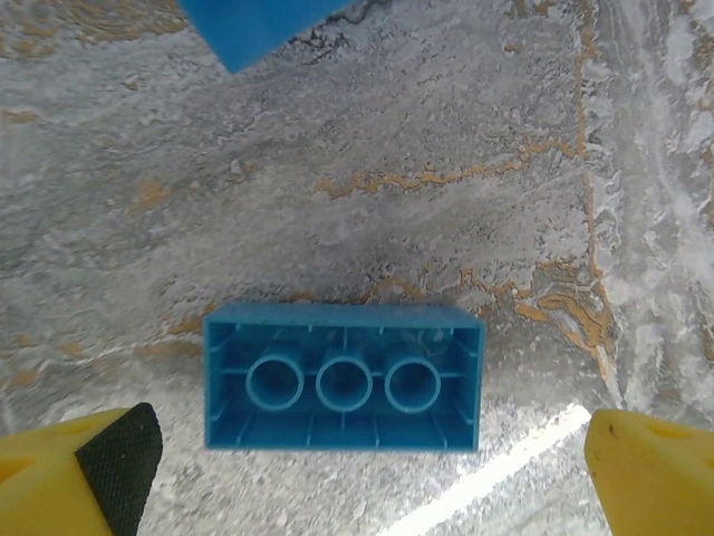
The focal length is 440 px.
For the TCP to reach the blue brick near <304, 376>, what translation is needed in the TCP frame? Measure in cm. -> 1.5 cm to the left, 0.4 cm up and 1.3 cm forward
